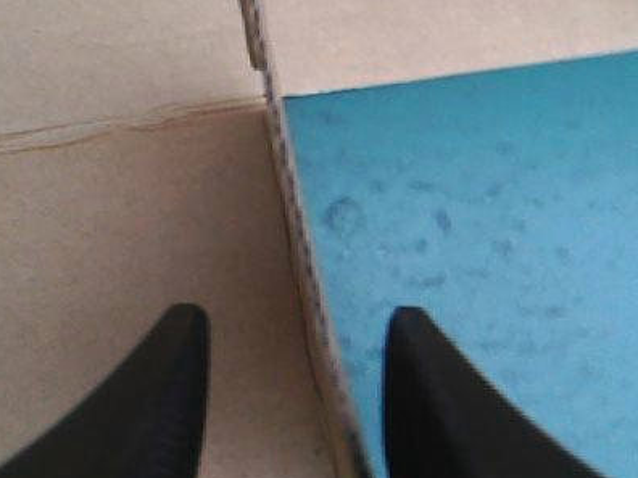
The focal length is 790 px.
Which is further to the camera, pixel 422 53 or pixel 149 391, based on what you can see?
pixel 422 53

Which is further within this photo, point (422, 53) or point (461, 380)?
point (422, 53)

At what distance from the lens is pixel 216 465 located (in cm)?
17.9

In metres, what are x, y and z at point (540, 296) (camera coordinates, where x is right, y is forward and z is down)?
(0.053, 0.196, 0.014)

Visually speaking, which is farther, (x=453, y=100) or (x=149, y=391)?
(x=453, y=100)

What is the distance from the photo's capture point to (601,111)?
0.659 feet

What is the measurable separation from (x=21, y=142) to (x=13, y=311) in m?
0.037

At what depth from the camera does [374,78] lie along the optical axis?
189 mm

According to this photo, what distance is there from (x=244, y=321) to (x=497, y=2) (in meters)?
0.100

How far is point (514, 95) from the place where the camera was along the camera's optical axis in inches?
7.74

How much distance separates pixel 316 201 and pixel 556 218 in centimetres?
6.0

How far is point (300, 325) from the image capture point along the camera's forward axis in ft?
0.605

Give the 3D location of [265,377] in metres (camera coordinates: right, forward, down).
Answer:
(-0.012, 0.182, 0.031)

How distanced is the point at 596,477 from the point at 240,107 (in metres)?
0.123

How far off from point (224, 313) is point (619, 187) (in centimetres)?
10.2

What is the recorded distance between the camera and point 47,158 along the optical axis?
0.174 meters

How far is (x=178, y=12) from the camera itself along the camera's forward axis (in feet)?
0.589

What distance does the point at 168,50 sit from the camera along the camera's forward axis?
0.179 metres

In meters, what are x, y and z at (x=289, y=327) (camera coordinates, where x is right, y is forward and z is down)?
(-0.007, 0.184, 0.020)

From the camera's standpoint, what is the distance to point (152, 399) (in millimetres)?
91

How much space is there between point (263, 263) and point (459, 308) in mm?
48
